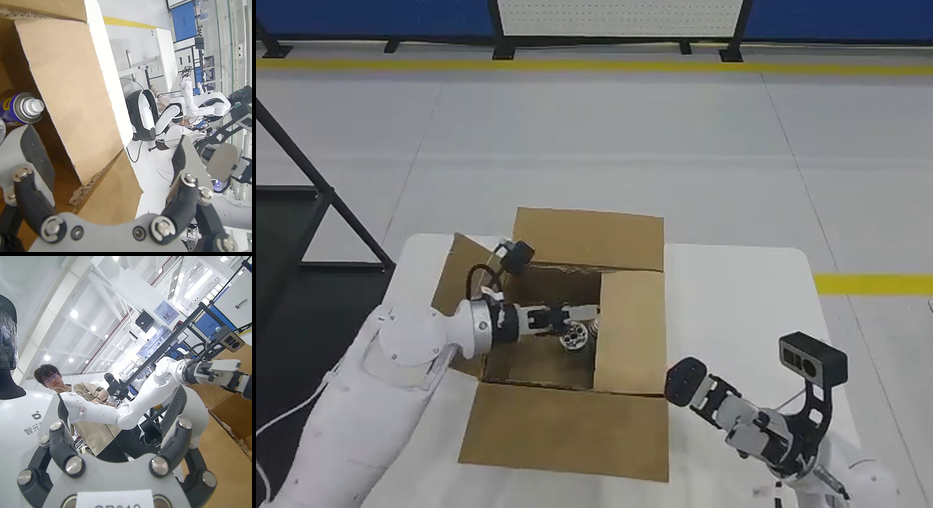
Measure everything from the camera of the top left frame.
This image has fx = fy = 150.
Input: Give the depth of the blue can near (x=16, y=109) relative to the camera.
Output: 0.176 m.
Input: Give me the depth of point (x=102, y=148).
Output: I'd estimate 0.255 m.
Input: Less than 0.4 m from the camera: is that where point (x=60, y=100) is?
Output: yes
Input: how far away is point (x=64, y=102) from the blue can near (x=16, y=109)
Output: I'd say 0.064 m.
